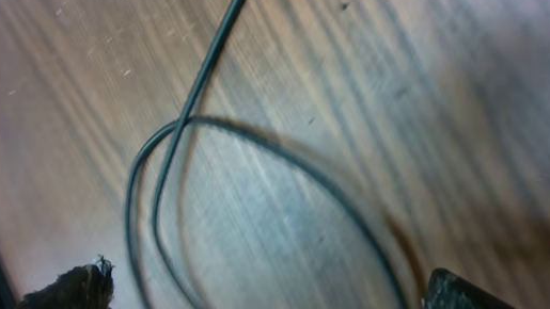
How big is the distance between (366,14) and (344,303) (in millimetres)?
113

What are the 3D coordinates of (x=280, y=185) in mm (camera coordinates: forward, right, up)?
(149, 2, -14)

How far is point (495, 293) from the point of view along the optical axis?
4.52 inches

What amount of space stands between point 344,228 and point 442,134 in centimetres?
5.1

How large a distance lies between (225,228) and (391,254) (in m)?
0.078

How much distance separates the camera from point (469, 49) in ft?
0.358

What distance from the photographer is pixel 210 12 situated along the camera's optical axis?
155 mm

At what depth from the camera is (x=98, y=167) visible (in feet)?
0.690

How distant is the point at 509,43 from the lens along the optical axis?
0.104 meters

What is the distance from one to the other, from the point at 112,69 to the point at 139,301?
13.9 centimetres

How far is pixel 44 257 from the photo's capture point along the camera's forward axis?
0.261m

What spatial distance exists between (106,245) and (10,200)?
0.401 ft

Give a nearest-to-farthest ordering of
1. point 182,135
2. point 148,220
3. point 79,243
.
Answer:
1. point 182,135
2. point 148,220
3. point 79,243

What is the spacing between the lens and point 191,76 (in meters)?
0.165

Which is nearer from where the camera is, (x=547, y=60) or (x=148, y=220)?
(x=547, y=60)

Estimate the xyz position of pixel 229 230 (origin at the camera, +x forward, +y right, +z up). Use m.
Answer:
(0.167, -0.022, -0.037)

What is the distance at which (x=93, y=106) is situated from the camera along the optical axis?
0.672 feet

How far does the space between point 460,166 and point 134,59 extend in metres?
0.162

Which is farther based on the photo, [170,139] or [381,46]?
[170,139]

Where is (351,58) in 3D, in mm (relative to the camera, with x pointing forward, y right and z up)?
(127, 28, 35)

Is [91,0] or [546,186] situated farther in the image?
[91,0]

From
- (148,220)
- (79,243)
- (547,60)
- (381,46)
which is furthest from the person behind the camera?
(79,243)

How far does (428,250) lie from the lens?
0.123 m
